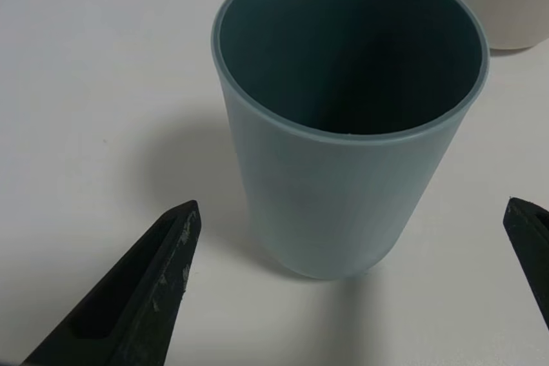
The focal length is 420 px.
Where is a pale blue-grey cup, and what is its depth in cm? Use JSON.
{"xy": [352, 64], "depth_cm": 16.0}
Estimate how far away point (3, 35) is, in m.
0.260
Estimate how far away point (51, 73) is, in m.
0.247
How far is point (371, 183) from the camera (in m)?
0.108
